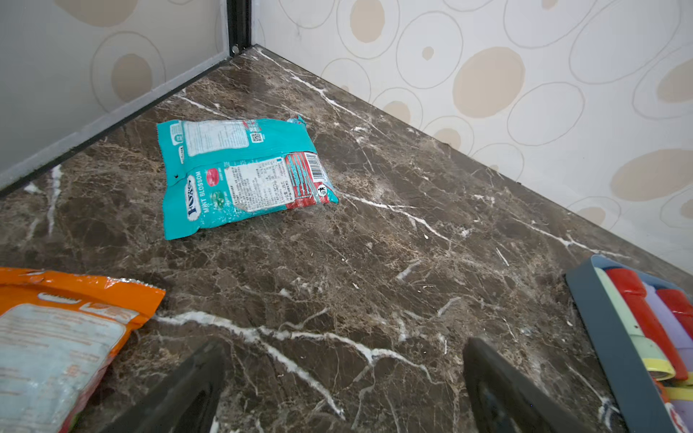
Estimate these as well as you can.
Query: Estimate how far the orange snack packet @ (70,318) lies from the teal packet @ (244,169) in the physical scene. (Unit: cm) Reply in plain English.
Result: The 3D distance between the teal packet @ (244,169) and the orange snack packet @ (70,318) comes to 15.6 cm.
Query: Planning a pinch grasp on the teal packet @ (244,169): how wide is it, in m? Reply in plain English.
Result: The width across the teal packet @ (244,169) works out to 0.151 m.
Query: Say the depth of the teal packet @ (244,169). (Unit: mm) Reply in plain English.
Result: The camera sees the teal packet @ (244,169) at a depth of 245 mm.
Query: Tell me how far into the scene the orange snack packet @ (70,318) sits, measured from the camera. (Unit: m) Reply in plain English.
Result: Looking through the camera, the orange snack packet @ (70,318) is about 0.144 m away.
